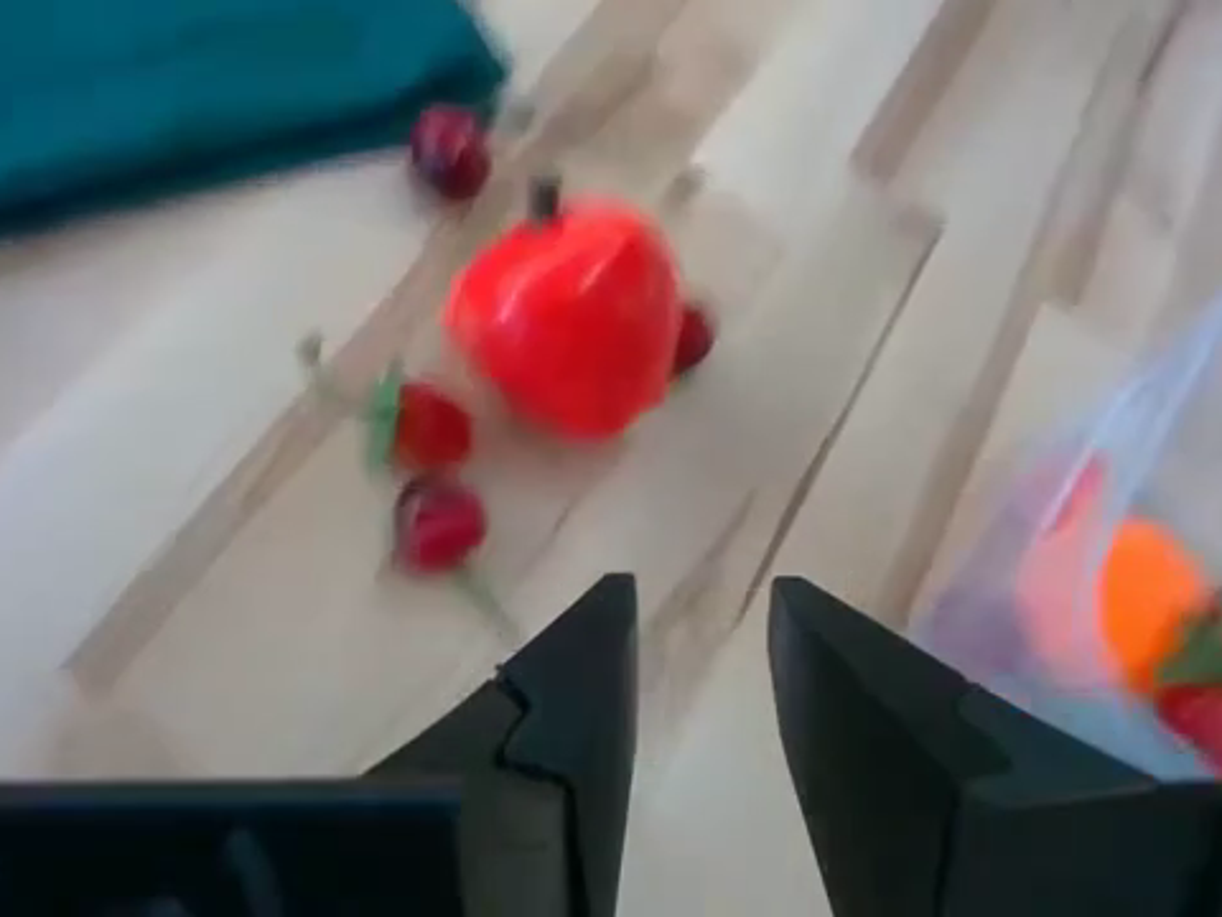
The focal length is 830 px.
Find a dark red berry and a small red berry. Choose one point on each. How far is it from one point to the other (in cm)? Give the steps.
Dark red berry: pixel (434, 421), depth ~ 20.8 cm
Small red berry: pixel (451, 156), depth ~ 23.0 cm
Gap across the image ~ 7.5 cm
Depth gap = 23.0 - 20.8 = 2.2 cm
Straight-line distance = sqrt(gap across the image**2 + depth gap**2) = sqrt(7.5**2 + 2.2**2) = 7.8 cm
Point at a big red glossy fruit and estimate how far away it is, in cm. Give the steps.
Position in the image: (563, 301)
Opposite edges: (495, 242), (665, 388)
Size in pixels = sqrt((665 - 495)**2 + (388 - 242)**2) = 224 px
Physical size ~ 5.5 cm
Depth = focal length * physical size / size in pixels = 830 * 5.5 / 224 = 20.4 cm
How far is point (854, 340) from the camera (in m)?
0.27
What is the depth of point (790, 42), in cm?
30.6
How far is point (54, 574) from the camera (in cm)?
18.8
